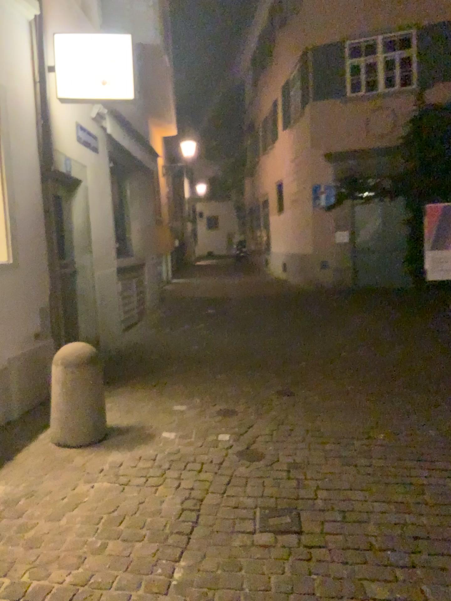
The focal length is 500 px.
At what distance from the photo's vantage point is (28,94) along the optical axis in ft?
13.6

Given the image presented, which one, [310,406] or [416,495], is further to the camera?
[310,406]

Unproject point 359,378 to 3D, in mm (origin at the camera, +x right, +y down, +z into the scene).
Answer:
(1333, 832, 4992)

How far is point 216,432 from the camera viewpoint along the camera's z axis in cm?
378

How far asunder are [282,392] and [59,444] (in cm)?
207

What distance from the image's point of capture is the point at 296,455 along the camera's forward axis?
3369 millimetres

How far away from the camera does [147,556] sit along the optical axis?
91.0 inches

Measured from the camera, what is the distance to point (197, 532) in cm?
250

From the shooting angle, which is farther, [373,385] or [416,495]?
[373,385]

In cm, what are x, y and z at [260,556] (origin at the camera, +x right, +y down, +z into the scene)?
(17, 121, 232)

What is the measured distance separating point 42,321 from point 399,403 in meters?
3.16

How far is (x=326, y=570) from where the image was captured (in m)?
2.22

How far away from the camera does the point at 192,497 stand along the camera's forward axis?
9.27 feet

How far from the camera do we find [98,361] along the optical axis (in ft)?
11.9

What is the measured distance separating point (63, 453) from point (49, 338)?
5.00 ft

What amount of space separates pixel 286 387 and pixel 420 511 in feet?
7.16

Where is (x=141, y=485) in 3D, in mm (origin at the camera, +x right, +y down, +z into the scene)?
(-487, 1119, 2941)

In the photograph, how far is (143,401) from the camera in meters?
4.44

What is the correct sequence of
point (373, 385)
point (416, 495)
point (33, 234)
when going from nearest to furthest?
point (416, 495) < point (33, 234) < point (373, 385)

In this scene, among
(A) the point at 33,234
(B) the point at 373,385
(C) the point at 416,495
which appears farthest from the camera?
(B) the point at 373,385

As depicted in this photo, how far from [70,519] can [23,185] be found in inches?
106

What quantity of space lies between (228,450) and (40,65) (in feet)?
11.9

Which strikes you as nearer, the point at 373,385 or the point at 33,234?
the point at 33,234
